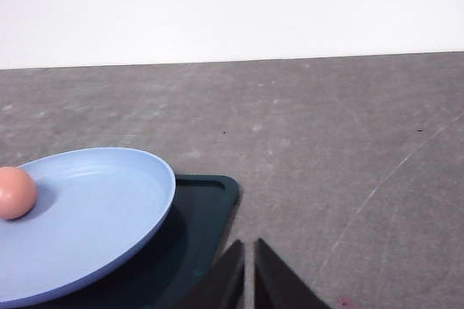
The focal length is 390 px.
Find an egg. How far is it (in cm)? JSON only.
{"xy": [9, 193], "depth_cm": 32.8}
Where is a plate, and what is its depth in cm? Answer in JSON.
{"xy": [128, 211], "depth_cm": 34.3}
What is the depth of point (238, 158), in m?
0.423
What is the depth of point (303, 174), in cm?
38.7
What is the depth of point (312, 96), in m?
0.549
